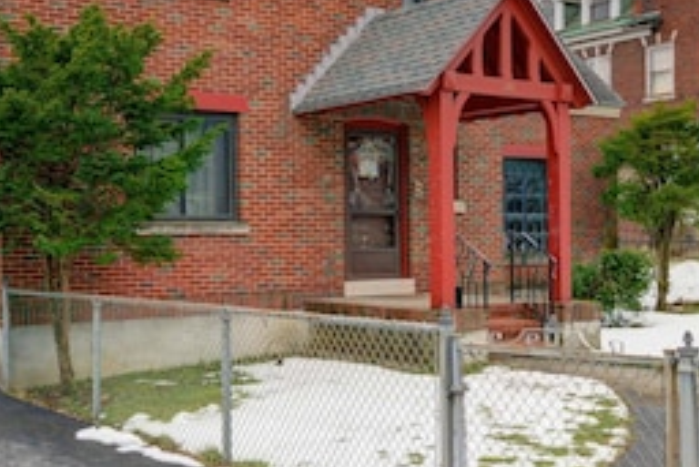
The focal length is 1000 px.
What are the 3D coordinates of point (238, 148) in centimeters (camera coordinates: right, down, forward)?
(-150, -115, 1333)

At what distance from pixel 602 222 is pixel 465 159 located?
9.83 meters

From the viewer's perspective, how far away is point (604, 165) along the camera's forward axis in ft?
61.7

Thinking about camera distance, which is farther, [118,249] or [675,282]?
[675,282]

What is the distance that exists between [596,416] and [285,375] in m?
3.67

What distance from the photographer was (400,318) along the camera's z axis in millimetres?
12497

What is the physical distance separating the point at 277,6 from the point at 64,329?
5529 mm

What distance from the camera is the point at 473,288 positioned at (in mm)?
15243

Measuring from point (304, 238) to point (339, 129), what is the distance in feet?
5.46

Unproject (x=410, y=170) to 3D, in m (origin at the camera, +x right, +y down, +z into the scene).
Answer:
(0.88, -0.95, 14.99)

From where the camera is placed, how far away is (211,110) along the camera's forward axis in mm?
13021

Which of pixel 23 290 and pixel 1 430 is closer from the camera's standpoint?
pixel 1 430

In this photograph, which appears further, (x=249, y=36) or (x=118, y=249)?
(x=249, y=36)

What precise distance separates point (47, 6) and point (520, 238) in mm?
8801

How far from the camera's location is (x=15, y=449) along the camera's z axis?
874cm

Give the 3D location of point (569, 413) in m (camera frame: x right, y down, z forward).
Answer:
(2.02, 1.66, 9.76)

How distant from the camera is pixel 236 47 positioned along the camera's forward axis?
43.8 feet

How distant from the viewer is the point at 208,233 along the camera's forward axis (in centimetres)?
1302

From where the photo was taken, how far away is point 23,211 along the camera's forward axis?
10.2 metres

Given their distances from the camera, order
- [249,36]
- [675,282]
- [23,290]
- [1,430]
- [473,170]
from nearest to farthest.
1. [1,430]
2. [23,290]
3. [249,36]
4. [473,170]
5. [675,282]

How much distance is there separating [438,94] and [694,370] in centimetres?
759

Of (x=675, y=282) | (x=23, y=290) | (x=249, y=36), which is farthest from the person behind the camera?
(x=675, y=282)

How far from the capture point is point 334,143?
46.6 ft
